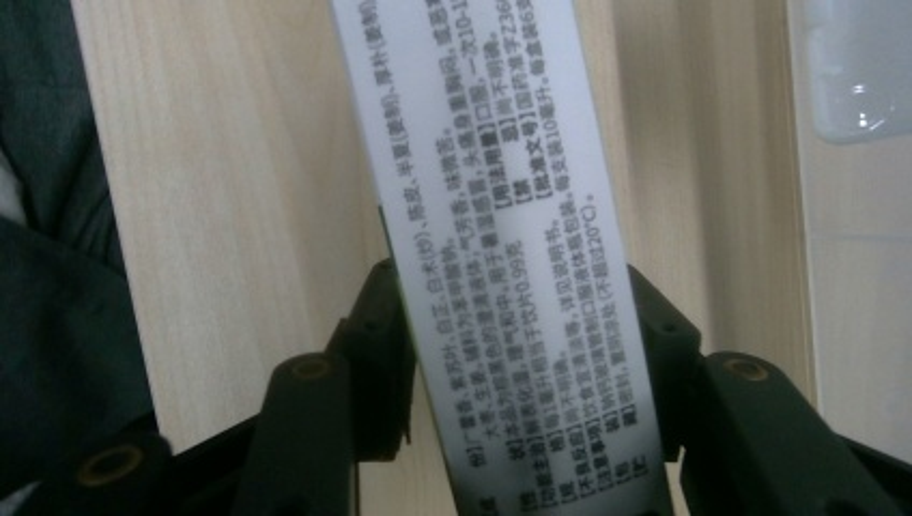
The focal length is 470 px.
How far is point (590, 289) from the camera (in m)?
0.08
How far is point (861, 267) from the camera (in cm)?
16.3
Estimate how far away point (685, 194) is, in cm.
15.6
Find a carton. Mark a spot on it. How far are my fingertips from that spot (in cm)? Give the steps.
Where the fingertips would meet: at (492, 285), depth ≈ 11.2 cm
Carton: at (485, 216), depth ≈ 7.8 cm
Ahead = object depth - fingertip depth = 7.8 - 11.2 = -3.4 cm
Right of the fingertips ≈ -0.4 cm
Down from the fingertips ≈ -1.3 cm
Distance = sqrt(ahead^2 + right^2 + down^2) = sqrt((-3.4)^2 + (-0.4)^2 + (-1.3)^2) = 3.7 cm
